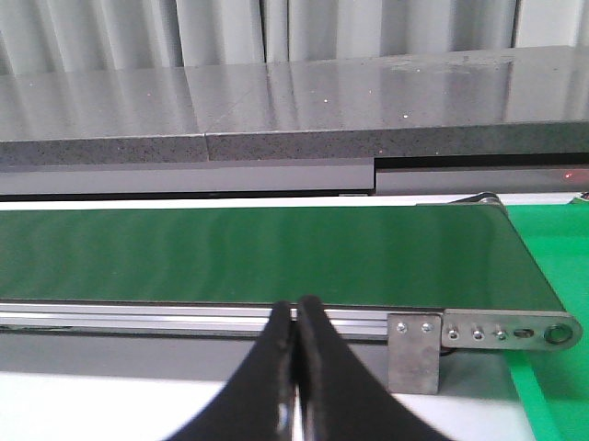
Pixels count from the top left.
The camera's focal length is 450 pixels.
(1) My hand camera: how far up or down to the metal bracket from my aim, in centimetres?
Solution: 11.4 down
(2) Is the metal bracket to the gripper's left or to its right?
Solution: right
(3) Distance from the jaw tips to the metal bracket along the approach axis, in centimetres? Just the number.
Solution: 13.6
